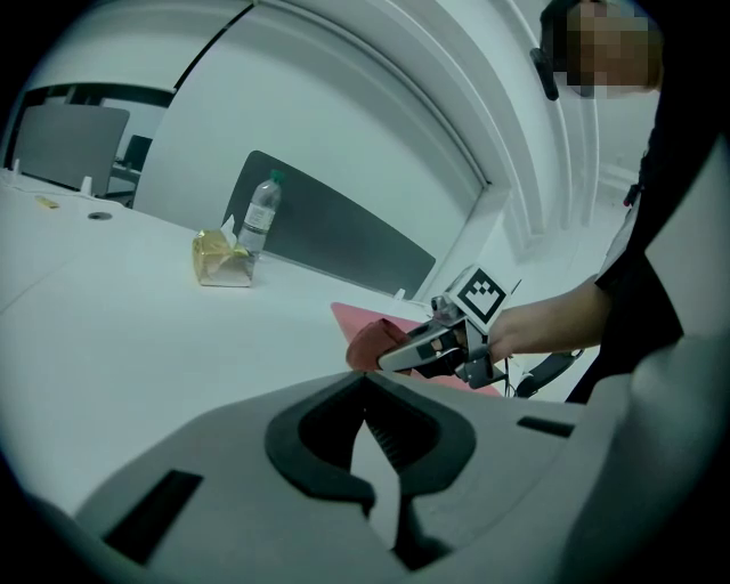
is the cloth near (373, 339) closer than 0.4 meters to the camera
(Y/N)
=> Y
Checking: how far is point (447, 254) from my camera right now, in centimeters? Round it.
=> I'd say 122 centimeters.
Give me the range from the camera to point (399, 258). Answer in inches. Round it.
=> 26 inches from the camera.
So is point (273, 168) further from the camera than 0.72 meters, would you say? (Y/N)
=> N
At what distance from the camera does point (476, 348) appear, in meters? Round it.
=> Maybe 0.18 meters.
